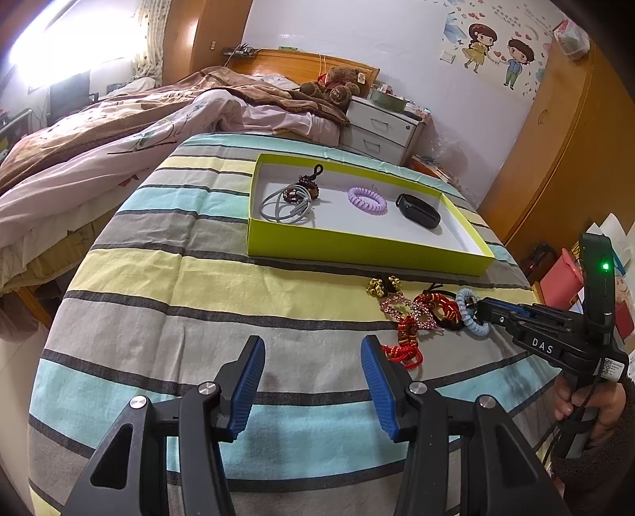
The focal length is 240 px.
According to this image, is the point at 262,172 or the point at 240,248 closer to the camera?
the point at 240,248

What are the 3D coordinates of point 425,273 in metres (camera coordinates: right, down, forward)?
(0.113, -0.005, 0.231)

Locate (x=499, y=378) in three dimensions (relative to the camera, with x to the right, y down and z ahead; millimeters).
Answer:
(168, 92, 161)

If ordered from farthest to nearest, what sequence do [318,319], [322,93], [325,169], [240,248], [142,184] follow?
[322,93]
[325,169]
[142,184]
[240,248]
[318,319]

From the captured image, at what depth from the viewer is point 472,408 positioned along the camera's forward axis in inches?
2.61

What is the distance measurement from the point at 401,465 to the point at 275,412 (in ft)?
0.271

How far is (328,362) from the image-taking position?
0.146 metres

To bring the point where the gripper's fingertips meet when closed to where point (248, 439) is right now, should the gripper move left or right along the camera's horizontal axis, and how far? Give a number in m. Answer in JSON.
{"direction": "left", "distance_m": 0.034}

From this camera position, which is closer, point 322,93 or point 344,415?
point 344,415

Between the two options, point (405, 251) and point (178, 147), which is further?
point (178, 147)

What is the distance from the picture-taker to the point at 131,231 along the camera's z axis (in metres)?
0.167

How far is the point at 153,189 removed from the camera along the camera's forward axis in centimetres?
21.3

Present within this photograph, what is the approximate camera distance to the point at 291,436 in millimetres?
109

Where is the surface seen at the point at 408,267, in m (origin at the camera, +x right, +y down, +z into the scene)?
(0.090, -0.010, 0.224)

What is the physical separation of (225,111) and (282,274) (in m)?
0.727

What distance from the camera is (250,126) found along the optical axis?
2.497 ft

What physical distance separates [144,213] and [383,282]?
22.8 centimetres

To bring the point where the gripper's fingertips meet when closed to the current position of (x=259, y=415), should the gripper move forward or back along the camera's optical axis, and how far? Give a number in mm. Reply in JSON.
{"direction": "back", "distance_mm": 18}

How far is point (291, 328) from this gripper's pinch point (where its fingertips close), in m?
0.030

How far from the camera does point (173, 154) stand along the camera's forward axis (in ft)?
0.937

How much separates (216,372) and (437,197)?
1.224 ft

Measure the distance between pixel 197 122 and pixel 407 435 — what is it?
2.470 ft

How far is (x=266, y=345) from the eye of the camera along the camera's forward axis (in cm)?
14.3

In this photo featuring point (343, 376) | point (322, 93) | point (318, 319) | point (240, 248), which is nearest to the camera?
point (343, 376)

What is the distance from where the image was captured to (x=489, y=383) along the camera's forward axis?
15.6 centimetres

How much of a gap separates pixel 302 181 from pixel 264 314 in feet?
0.521

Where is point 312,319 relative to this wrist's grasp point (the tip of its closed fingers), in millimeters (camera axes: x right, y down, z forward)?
(-2, -6, 34)
